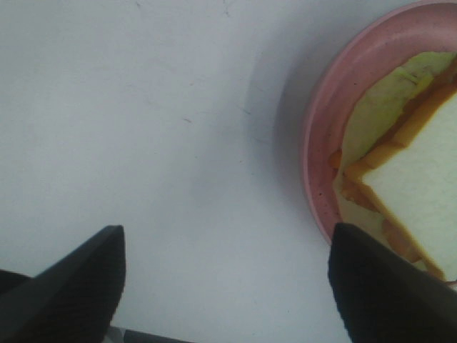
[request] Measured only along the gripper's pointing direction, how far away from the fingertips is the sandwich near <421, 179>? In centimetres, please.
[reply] about 11.6 centimetres
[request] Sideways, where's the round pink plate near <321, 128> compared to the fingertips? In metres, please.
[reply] right by 0.073 metres
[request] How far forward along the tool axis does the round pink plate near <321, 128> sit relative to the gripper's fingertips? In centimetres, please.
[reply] about 15.7 centimetres
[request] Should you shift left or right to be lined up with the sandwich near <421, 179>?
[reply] right
